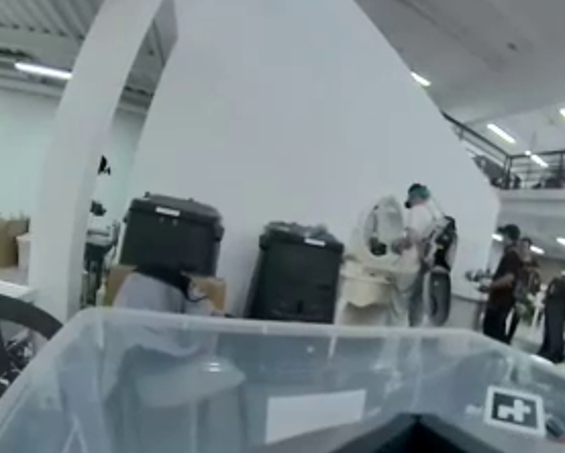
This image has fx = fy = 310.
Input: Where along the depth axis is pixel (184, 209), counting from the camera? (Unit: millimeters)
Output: 1942 mm
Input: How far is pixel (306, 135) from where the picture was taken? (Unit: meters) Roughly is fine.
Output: 2.80 m
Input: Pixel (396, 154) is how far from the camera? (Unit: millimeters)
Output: 3030 mm
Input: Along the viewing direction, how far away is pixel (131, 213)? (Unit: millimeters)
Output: 1876 mm
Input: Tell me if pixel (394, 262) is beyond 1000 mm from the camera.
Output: Yes
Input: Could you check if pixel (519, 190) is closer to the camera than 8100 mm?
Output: Yes
